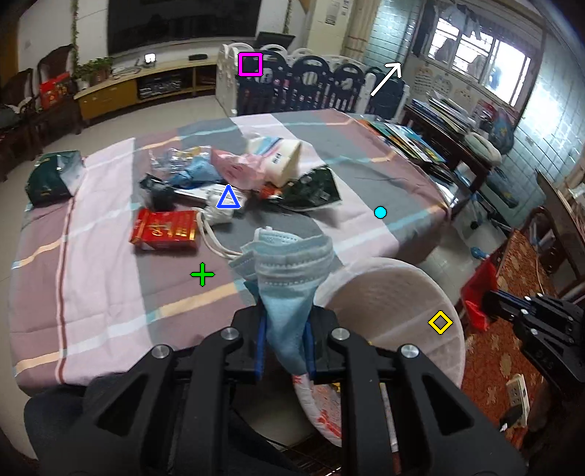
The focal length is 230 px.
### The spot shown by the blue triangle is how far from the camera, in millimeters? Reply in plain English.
About 341 mm.

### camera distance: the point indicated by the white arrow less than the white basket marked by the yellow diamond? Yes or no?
No

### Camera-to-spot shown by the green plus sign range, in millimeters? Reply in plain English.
Roughly 275 mm.

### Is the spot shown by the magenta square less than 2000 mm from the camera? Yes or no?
Yes

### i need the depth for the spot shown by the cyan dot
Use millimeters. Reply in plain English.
Depth: 418 mm.

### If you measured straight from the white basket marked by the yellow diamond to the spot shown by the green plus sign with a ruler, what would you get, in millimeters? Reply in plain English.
380 mm or so.

